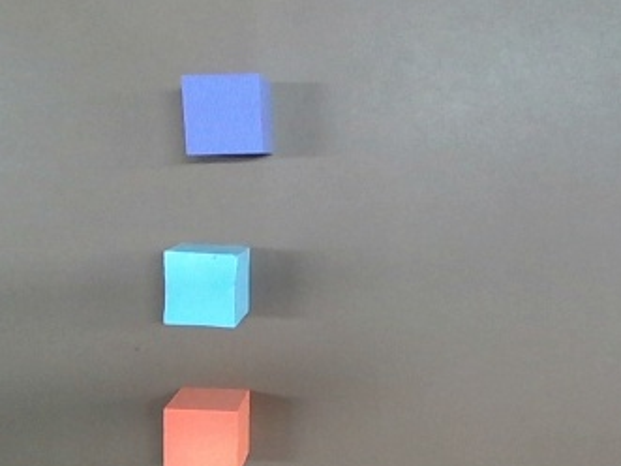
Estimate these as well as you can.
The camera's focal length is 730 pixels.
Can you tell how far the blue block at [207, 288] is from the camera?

around 0.584 meters

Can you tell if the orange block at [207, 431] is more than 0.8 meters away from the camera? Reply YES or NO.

NO

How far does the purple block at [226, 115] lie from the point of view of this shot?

around 0.575 meters

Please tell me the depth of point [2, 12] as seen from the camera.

around 0.640 meters

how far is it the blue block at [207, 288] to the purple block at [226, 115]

around 0.135 meters

